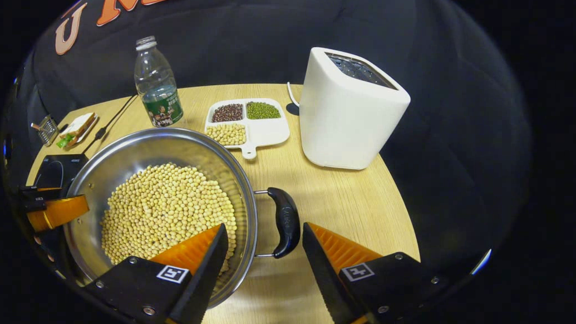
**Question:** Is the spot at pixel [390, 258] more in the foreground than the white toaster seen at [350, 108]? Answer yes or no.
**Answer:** Yes

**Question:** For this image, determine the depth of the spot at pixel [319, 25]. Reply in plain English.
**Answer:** The photo places the spot at pixel [319, 25] at a depth of 38.0cm.

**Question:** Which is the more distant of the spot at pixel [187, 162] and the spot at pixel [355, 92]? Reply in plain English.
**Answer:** Depth comparison of the spot at pixel [187, 162] and the spot at pixel [355, 92]: the farther is the spot at pixel [187, 162].

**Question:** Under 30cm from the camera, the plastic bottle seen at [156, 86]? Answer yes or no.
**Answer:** Yes

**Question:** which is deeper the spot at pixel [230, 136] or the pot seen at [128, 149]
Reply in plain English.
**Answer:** Looking at the spot at pixel [230, 136] and the pot seen at [128, 149], the one further back is the spot at pixel [230, 136].

